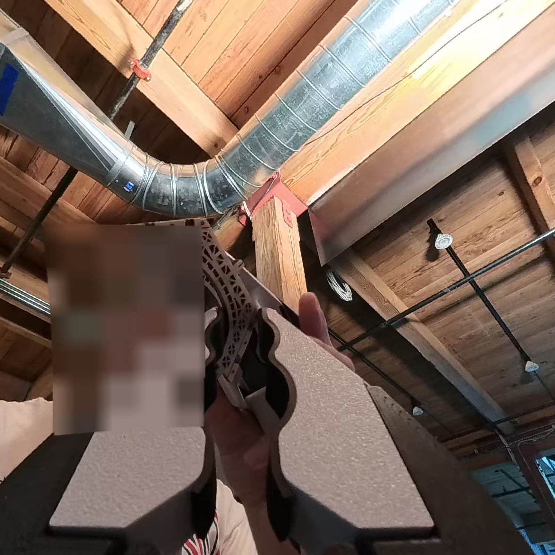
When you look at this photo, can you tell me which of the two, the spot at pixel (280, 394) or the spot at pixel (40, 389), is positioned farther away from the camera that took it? the spot at pixel (40, 389)
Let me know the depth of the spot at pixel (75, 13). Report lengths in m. approx. 1.88 m
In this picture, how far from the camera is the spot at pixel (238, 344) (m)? approx. 0.15 m
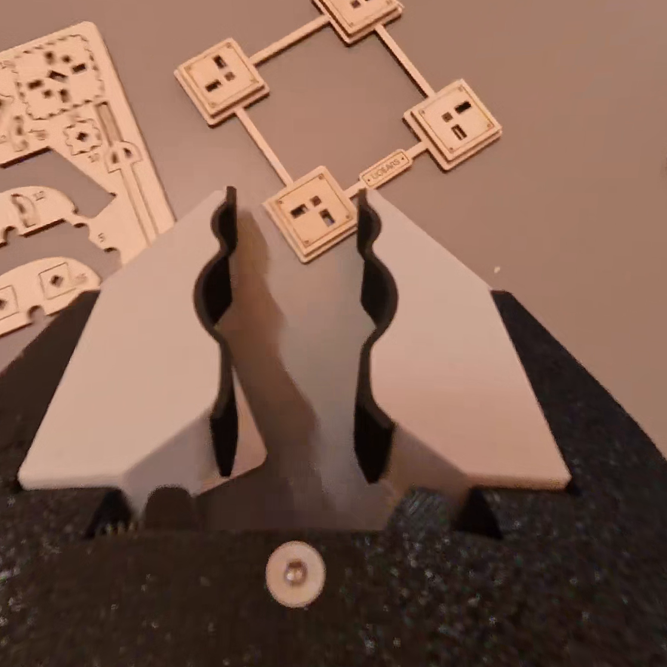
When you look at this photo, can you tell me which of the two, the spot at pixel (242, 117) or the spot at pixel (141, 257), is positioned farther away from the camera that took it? the spot at pixel (242, 117)
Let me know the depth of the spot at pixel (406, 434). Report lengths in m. approx. 0.07 m
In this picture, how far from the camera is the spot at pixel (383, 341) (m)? approx. 0.09 m
